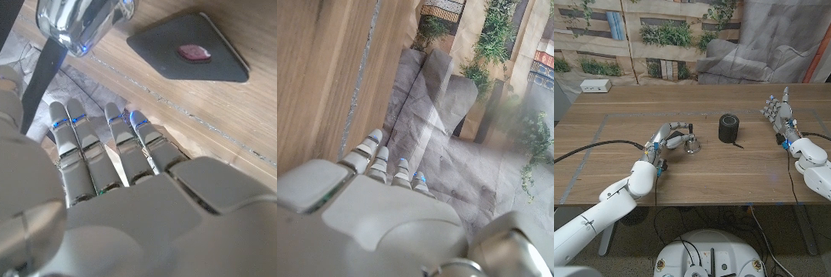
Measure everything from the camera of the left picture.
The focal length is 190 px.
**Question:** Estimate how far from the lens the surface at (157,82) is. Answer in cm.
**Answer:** About 27.6 cm from the camera.

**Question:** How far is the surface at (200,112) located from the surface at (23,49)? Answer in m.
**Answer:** Best guess: 0.663 m.

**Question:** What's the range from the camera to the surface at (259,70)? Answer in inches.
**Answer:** Around 5.5 in.

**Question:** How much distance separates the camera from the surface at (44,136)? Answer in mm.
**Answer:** Looks like 642 mm.

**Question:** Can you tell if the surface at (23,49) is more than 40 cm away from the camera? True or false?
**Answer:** true

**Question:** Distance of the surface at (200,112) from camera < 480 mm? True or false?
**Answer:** true

